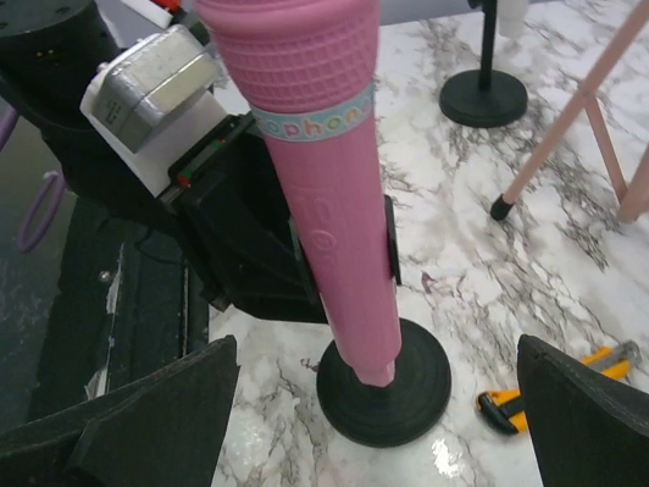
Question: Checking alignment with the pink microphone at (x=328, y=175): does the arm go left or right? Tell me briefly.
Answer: My answer: left.

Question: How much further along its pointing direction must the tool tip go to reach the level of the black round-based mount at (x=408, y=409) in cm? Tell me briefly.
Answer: 8.6 centimeters forward.

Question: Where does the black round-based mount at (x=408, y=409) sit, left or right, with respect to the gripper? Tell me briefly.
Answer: It's right for the black round-based mount at (x=408, y=409).

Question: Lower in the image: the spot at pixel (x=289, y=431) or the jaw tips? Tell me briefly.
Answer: In the image, the spot at pixel (x=289, y=431) appears lower than the jaw tips.

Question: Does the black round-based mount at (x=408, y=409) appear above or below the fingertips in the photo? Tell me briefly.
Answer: In the photo, the black round-based mount at (x=408, y=409) is below the fingertips.

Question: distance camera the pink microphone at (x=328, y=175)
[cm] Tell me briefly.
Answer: 14.2 centimeters or so.

